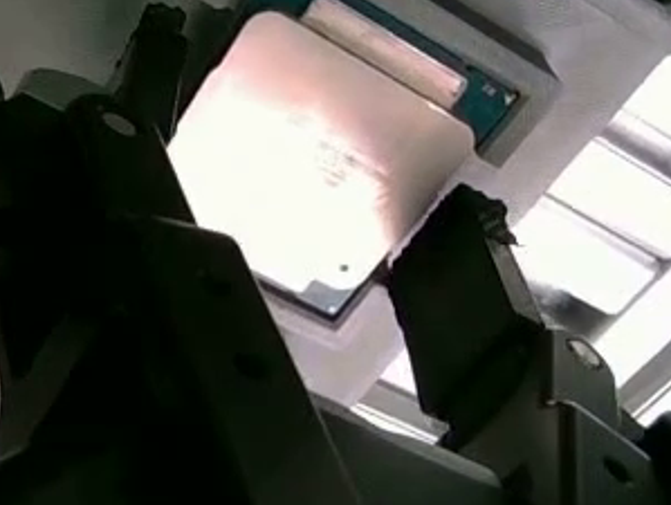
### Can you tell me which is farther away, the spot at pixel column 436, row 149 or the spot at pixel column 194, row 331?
spot at pixel column 436, row 149

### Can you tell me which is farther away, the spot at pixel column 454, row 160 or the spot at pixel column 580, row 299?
spot at pixel column 580, row 299

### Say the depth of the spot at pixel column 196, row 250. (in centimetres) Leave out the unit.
8.9

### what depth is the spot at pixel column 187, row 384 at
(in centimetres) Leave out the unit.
7.5

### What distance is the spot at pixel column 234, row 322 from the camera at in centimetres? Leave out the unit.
8.3

